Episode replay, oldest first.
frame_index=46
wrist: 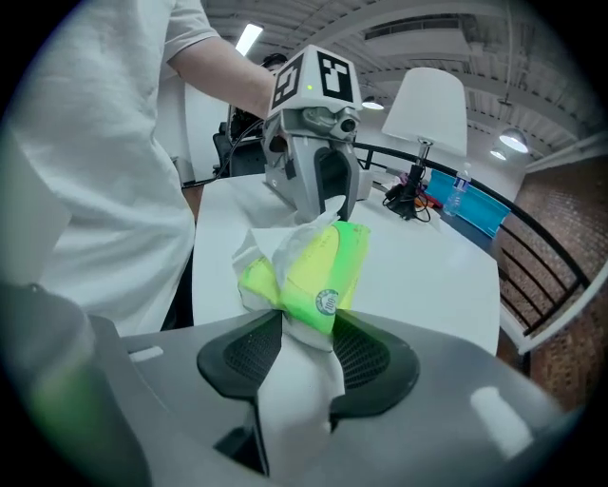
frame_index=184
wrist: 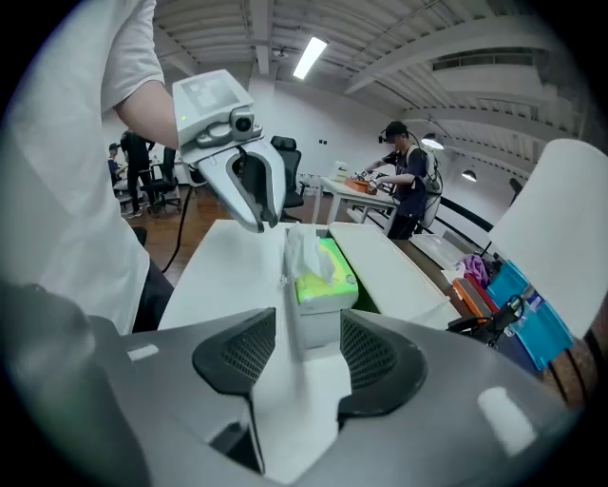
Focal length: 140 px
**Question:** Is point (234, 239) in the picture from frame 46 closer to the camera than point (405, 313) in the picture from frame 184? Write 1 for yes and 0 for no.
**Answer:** 0

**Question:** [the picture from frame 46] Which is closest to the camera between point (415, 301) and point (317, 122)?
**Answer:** point (317, 122)

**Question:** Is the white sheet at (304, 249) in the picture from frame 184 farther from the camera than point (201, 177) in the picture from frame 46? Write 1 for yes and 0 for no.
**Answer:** 0

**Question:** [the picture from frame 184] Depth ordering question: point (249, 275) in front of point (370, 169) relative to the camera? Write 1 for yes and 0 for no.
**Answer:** 1

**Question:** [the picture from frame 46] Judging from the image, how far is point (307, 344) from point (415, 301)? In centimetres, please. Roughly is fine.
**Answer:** roughly 14 cm

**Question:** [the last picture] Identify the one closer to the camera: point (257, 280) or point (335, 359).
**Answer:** point (335, 359)

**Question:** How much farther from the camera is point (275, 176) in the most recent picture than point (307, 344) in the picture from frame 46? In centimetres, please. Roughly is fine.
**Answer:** 5 cm

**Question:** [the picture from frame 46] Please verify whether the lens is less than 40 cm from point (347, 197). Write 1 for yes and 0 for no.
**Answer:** 1

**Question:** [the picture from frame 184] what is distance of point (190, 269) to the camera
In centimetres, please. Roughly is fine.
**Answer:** roughly 24 cm

